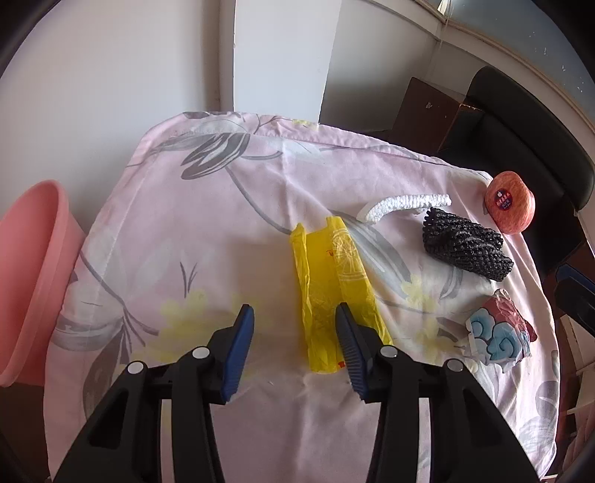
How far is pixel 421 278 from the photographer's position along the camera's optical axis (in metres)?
0.16

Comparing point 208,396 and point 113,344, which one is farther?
point 113,344

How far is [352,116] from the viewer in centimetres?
99.6

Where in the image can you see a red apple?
(510, 207)

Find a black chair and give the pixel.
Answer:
[528, 122]

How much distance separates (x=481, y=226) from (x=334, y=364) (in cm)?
17.2

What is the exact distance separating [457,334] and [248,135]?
270mm

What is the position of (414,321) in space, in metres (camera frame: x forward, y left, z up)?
(0.140, -0.083, -0.049)

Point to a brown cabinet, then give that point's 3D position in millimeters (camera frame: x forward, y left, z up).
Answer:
[431,107], at (491, -405, 427)

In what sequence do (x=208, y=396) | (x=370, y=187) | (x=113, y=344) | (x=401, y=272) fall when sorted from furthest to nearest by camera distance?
(x=370, y=187)
(x=401, y=272)
(x=113, y=344)
(x=208, y=396)

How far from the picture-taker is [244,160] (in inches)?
8.07

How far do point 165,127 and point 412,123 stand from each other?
68.5cm

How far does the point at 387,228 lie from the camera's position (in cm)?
18.2

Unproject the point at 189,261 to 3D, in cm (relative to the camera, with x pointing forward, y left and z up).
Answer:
(14.4, 7.3, -0.7)

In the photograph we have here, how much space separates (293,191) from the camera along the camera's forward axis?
0.19 m

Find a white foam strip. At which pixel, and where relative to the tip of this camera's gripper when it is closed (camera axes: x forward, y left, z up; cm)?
[402,205], offset (3.6, -8.5, 7.2)

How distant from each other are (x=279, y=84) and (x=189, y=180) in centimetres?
43.5

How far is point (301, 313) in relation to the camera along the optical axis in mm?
135

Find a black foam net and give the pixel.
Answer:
[467,250]

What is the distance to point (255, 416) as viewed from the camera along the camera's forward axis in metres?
0.10

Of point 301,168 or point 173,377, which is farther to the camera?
point 301,168

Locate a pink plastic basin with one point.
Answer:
(30, 275)

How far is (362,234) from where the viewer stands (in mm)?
175
